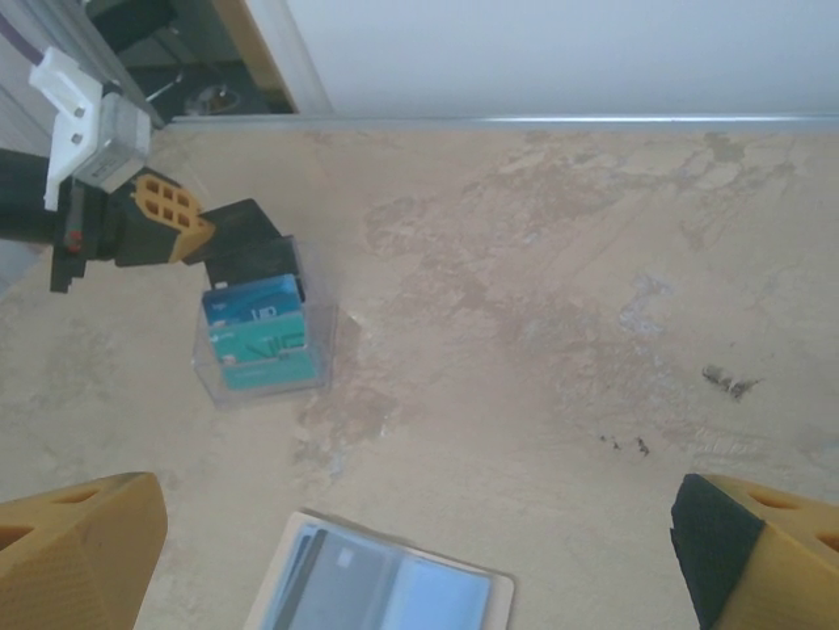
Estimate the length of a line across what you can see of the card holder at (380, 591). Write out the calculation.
Physical size ≈ 14.7 cm
Edge pixels: (269, 570), (487, 570)
Apparent size = 487 − 269 = 218 px
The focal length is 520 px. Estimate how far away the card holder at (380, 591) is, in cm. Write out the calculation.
Distance from the camera = focal length × physical size / apparent size = 520 × 14.7 / 218 = 35.1 cm
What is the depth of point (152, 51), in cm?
262.7
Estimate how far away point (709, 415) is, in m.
0.338
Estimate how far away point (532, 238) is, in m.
0.469
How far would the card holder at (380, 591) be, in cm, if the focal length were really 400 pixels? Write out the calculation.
Distance from the camera = focal length × physical size / apparent size = 400 × 14.7 / 218 = 27.0 cm
